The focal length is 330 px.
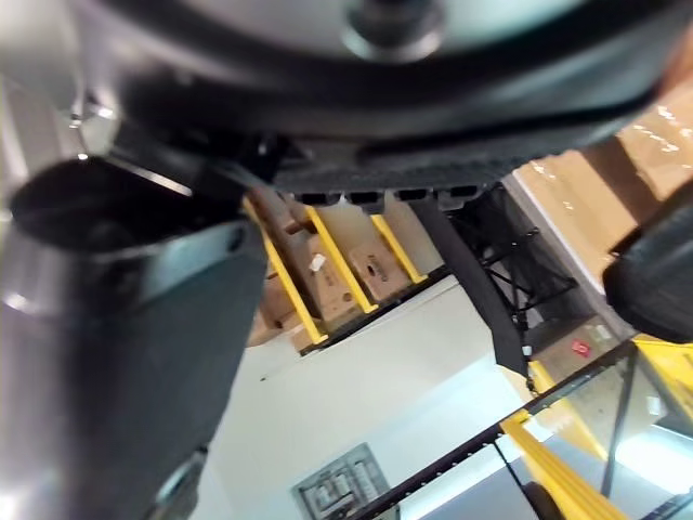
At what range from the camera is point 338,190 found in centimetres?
6.8

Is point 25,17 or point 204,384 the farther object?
point 204,384

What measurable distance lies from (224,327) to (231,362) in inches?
0.42

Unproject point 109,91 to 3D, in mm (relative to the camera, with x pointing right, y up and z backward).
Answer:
(-35, 25, -47)

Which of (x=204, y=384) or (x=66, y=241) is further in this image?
(x=204, y=384)

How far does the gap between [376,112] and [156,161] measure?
0.117 feet

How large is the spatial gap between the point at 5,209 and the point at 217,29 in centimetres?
3.5

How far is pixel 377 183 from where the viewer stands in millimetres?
67

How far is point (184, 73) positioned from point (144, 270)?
0.028 m

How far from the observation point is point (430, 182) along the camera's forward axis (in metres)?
0.069

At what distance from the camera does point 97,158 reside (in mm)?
52

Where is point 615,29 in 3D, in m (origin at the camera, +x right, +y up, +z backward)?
(0.034, 0.031, -0.043)

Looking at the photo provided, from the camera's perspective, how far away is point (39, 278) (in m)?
0.041

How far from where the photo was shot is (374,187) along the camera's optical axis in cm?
6.9

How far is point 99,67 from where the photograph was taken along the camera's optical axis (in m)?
0.045

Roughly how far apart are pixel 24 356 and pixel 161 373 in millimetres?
18

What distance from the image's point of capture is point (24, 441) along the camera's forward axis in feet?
0.156

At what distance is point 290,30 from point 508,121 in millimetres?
35

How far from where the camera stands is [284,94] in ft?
0.156

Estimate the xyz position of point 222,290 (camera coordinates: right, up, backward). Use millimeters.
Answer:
(-25, -5, -62)
